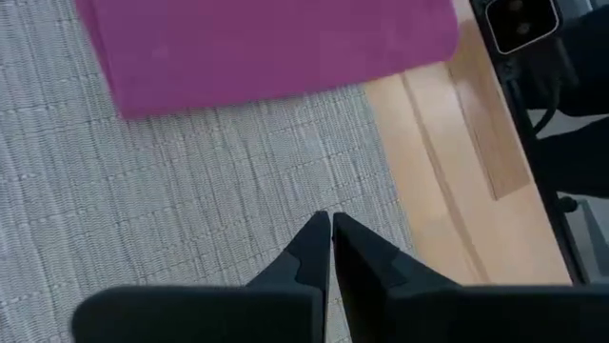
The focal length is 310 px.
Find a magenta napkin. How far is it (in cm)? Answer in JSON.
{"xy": [193, 52], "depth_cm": 17.8}
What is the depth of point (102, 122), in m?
0.16
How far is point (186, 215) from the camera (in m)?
0.17
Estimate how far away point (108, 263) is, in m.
0.15
